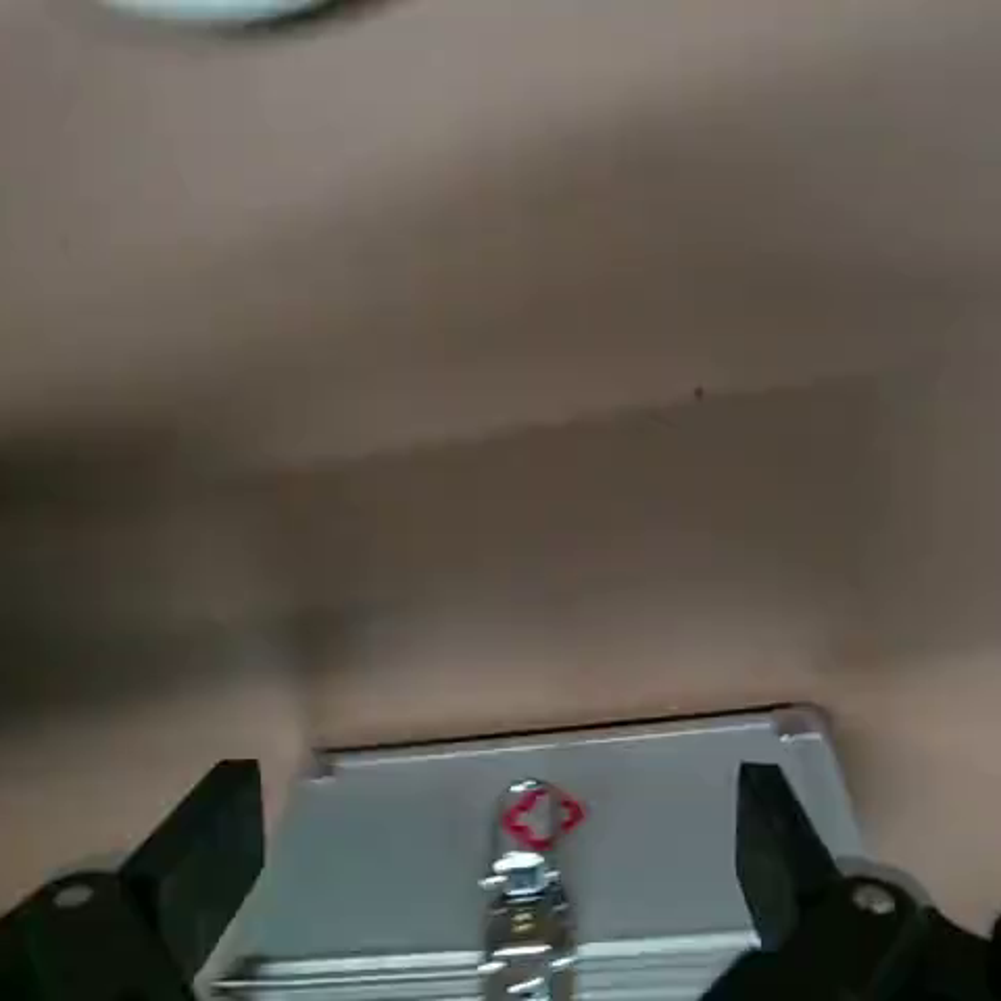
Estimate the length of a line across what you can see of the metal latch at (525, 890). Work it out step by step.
Real size ~ 3.1 cm
Edge pixels: (484, 890), (564, 890)
Size in pixels = 564 - 484 = 80 px
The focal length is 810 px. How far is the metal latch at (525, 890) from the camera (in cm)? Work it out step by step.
Depth = focal length * real size / size in pixels = 810 * 3.1 / 80 = 31.4 cm
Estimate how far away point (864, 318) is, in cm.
27.8
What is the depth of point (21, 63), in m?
0.252
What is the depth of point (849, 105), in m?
0.245
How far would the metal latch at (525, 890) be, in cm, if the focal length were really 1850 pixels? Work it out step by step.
Depth = focal length * real size / size in pixels = 1850 * 3.1 / 80 = 71.7 cm
